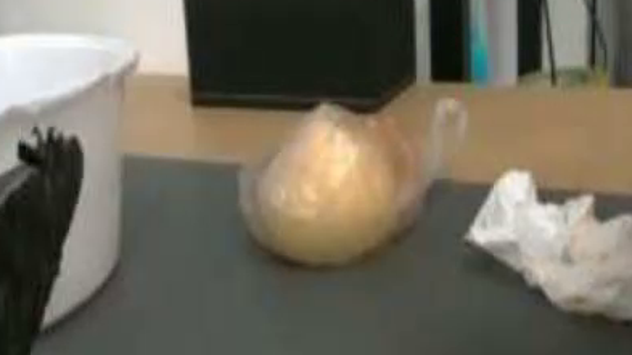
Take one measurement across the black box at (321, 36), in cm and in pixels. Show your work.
Physical span ≈ 22.6 cm
Edges: (186, 41), (414, 34)
Span in pixels = √((414 - 186)² + (41 - 34)²) = 228 px
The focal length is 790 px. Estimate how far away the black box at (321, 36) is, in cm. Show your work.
Distance = focal length × physical span / span in pixels = 790 × 22.6 / 228 = 78.3 cm
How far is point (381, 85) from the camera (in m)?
0.729
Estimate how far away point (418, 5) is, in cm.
105.4
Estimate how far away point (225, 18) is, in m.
0.752
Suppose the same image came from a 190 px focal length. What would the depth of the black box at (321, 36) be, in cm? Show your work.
Distance = focal length × physical span / span in pixels = 190 × 22.6 / 228 = 18.8 cm
